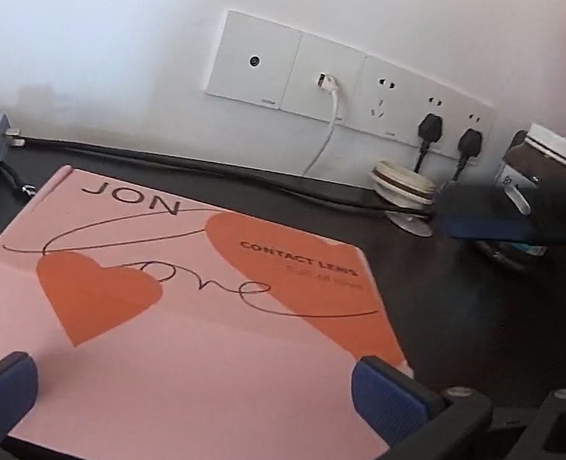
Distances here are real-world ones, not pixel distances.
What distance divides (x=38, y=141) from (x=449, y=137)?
516 mm

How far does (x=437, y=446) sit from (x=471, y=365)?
0.29m

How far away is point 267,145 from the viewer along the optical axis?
0.55 m

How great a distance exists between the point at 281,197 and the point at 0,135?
10.74 inches

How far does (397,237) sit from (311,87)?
7.33 inches

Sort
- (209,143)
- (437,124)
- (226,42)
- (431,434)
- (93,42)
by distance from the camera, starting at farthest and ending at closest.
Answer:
(437,124), (209,143), (226,42), (93,42), (431,434)

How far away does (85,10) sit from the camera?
0.40 meters

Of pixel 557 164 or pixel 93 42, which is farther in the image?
pixel 557 164

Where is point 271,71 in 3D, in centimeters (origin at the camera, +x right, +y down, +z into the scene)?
(-0.9, -16.7, 50.5)

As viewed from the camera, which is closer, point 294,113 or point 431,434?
point 431,434

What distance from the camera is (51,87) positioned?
0.42 metres

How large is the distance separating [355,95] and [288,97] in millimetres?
87

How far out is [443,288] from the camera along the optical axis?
17.40 inches

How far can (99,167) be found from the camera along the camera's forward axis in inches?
16.20

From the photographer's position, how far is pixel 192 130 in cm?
50.4

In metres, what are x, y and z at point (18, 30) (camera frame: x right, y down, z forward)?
(-0.236, -0.189, 0.382)

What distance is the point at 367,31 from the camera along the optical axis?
53.1 cm

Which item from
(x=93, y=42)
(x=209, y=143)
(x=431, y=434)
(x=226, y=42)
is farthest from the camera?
(x=209, y=143)

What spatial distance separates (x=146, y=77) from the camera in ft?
1.50

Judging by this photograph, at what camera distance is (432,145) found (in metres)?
0.64

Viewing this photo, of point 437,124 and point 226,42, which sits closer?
point 226,42

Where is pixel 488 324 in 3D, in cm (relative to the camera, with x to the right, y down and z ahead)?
(18.5, 8.1, 40.7)

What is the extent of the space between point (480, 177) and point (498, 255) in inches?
8.05
